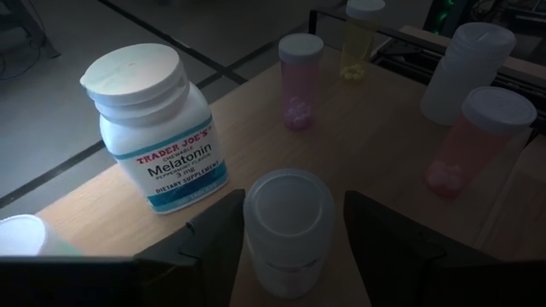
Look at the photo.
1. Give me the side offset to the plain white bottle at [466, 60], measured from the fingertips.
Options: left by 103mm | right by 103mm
right by 103mm
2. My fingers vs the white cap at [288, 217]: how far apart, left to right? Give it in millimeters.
left by 5mm
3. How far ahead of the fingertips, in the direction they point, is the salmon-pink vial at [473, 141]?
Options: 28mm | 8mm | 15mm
28mm
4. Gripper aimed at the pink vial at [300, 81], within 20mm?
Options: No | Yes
No
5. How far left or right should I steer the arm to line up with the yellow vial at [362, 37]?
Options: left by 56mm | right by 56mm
right by 56mm
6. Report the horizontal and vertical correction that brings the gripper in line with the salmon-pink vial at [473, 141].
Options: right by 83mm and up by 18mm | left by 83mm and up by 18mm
right by 83mm and up by 18mm
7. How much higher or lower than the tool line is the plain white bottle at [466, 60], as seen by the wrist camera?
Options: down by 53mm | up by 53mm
up by 53mm
